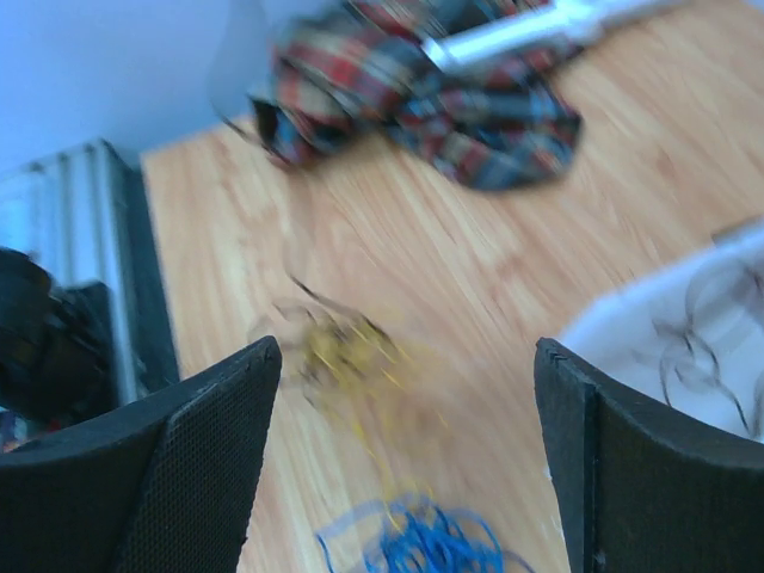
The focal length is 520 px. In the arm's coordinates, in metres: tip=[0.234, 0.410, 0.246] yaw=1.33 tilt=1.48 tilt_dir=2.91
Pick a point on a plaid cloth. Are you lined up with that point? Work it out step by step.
Plaid cloth: at (357, 82)
Where the gripper would land if lowered straight down: (448, 511)
Gap right in the picture ≈ -0.070 m
Gap up in the picture ≈ 0.334 m
Picture right, in the arm's axes = (cos(yaw), sin(yaw)) = (cos(1.33), sin(1.33)) = (0.238, 0.971)
Picture up, in the arm's axes = (-sin(yaw), cos(yaw)) = (-0.971, 0.238)
Move = gap right * picture right + gap up * picture up = -0.070 * (0.238, 0.971) + 0.334 * (-0.971, 0.238) = (-0.341, 0.012) m
Target = tip + move = (0.234, 0.410) + (-0.341, 0.012) = (-0.107, 0.422) m
Length of the move = sqrt((-0.341)^2 + 0.012^2) = 0.341 m
Lined up (within 0.02 m)? 0.341 >= 0.02, so no
